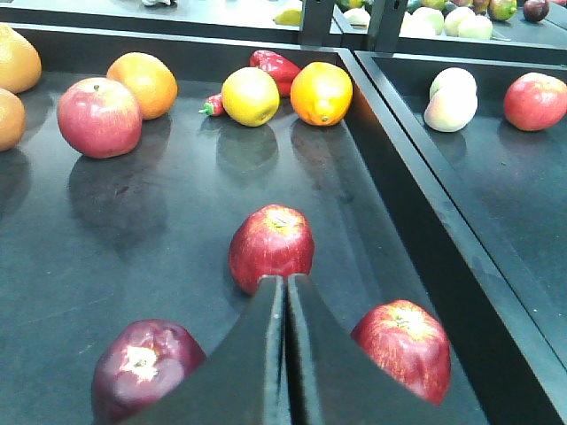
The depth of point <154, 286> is 15.8 inches.
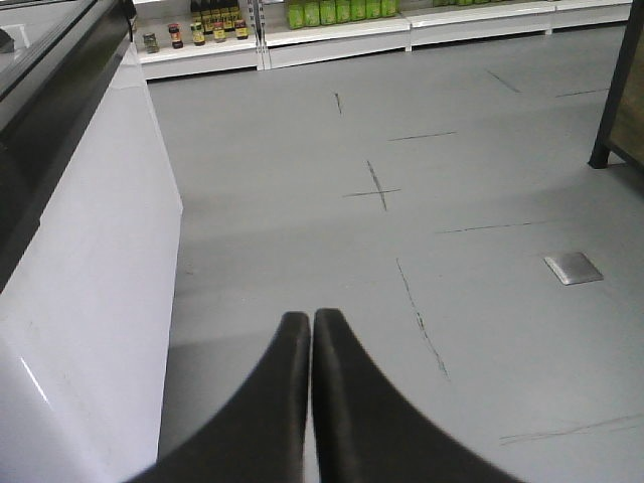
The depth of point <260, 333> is 52.3 inches.
